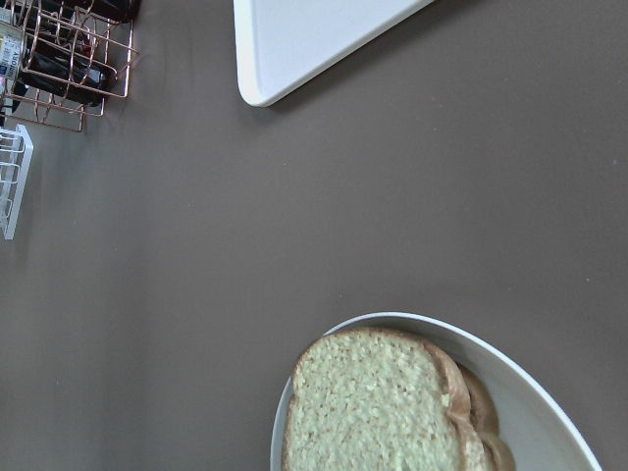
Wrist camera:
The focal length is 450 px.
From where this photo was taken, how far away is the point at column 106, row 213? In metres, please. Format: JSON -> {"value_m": 0.616}
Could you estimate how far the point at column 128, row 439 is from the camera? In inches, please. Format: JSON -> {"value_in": 20.2}
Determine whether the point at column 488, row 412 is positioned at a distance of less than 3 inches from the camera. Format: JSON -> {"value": false}
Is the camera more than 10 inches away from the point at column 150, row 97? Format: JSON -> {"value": true}
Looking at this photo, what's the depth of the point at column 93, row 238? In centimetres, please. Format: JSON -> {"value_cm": 64.3}
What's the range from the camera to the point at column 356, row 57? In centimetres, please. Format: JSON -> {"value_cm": 30.6}
